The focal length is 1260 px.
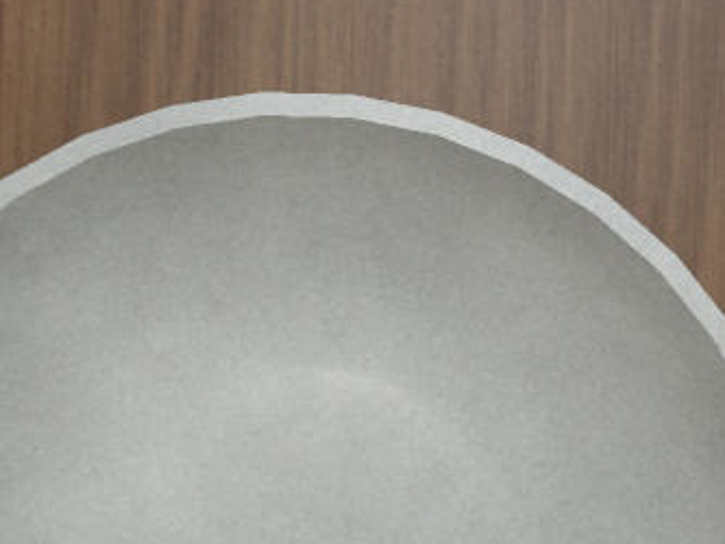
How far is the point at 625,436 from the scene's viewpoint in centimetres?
18.6

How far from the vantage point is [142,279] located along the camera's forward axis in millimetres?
188

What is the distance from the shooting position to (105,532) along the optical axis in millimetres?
199

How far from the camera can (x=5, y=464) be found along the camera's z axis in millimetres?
192

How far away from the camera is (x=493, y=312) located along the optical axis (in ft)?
0.619

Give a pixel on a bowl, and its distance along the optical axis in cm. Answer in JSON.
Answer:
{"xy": [301, 447], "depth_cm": 19.7}

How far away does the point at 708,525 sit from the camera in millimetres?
178

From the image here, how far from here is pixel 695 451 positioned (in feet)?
0.581

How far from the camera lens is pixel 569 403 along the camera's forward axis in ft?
0.622
